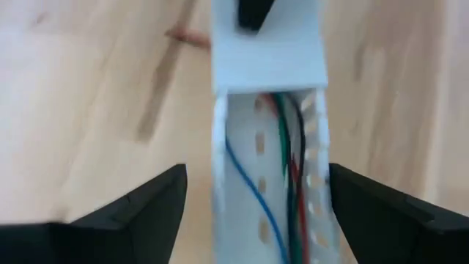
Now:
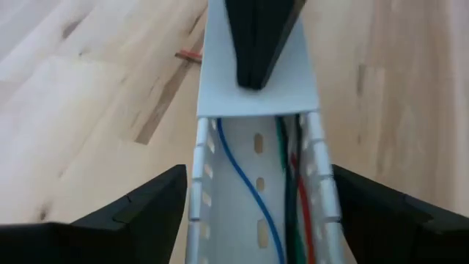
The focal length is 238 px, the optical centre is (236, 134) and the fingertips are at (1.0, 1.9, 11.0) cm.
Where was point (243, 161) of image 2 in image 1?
[245, 161]
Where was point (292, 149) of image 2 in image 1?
[294, 148]
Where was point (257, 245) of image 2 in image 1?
[260, 240]
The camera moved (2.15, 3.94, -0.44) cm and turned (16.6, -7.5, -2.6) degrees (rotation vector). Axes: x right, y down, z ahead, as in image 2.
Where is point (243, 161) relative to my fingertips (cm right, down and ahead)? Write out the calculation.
Match in image 1: (245, 161)
Lens distortion: small
Without the rotation = (245, 161) rotated by (-16.6, 7.5, 2.6) degrees = (276, 238)
Parallax in y = 238 - 161 = 77 px
Pixels from centre = 238 - 134 = 104 px
Depth = (focal length * move down - pixels from centre * move ahead) / parallax = (238 * 3.94 - 104 * (-0.44)) / 77 = (937.72 - (-45.76)) / 77 = 983.48 / 77 = 12.8 cm
Right of the camera = (x - centre x) * depth / focal length = (243 - 236) * 12.8 / 238 = 0.4 cm
Down from the camera = (y - centre y) * depth / focal length = (161 - 134) * 12.8 / 238 = 1.5 cm
Offset = (right, down, depth) - fingertips = (0.4, 1.5, 12.8) - (1.0, 1.9, 11.0) = (-0.6, -0.4, 1.8) cm
Between the fingers? no
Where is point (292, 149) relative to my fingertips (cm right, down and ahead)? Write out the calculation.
Match in image 1: (294, 148)
Lens distortion: small
Without the rotation = (294, 148) rotated by (-16.6, 7.5, 2.6) degrees = (331, 227)
Parallax in y = 227 - 149 = 78 px
Pixels from centre = 227 - 134 = 93 px
Depth = (focal length * move down - pixels from centre * move ahead) / parallax = (238 * 3.94 - 93 * (-0.44)) / 78 = (937.72 - (-40.92)) / 78 = 978.64 / 78 = 12.5 cm
Right of the camera = (x - centre x) * depth / focal length = (292 - 236) * 12.5 / 238 = 2.9 cm
Down from the camera = (y - centre y) * depth / focal length = (149 - 134) * 12.5 / 238 = 0.8 cm
Offset = (right, down, depth) - fingertips = (2.9, 0.8, 12.5) - (1.0, 1.9, 11.0) = (1.9, -1.1, 1.5) cm
Between the fingers? no
